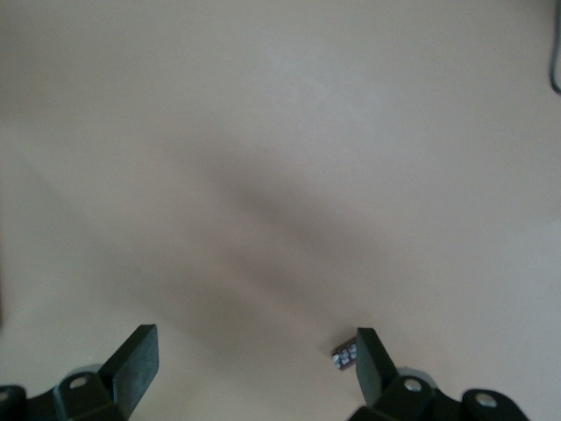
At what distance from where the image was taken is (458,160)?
17.90 inches

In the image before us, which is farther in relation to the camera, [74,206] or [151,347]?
[74,206]

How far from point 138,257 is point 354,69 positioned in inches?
16.25

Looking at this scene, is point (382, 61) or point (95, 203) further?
point (95, 203)

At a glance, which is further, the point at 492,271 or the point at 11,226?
the point at 11,226

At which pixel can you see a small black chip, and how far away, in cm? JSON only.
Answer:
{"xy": [344, 356], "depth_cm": 50.4}

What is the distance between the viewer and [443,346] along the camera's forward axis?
1.684ft

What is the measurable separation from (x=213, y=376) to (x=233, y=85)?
0.455 metres

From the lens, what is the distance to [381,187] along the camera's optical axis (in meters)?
0.470

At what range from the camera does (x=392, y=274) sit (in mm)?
495

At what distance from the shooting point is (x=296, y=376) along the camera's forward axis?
543mm

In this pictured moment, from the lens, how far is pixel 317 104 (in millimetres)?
453

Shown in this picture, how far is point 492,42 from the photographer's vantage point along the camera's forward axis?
1.384 ft

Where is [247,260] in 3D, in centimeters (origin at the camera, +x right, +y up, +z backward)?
(-5.2, -7.2, -50.7)

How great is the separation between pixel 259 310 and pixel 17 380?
1.485ft

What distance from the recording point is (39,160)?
49.9 centimetres

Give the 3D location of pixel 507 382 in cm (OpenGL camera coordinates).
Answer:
(34.7, -26.4, -51.8)

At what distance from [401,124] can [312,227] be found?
18.4cm
